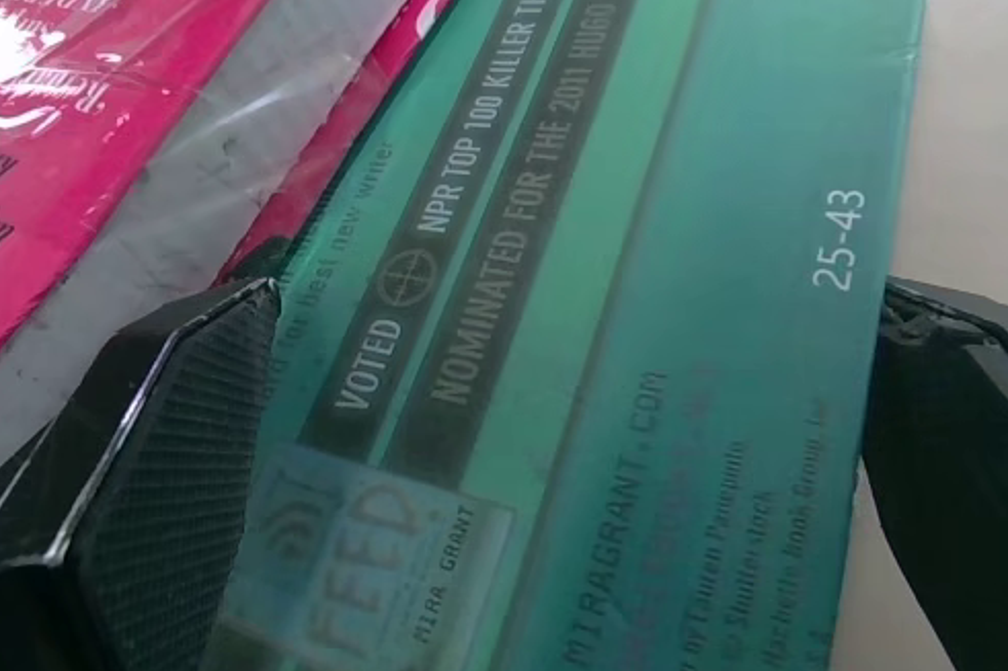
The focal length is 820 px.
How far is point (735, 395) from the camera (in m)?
0.090
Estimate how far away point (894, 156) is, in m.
0.099
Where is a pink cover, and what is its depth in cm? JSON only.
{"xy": [292, 202], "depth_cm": 12.8}
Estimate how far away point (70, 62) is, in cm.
12.5
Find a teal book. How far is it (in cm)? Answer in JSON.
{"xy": [584, 284], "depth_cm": 10.7}
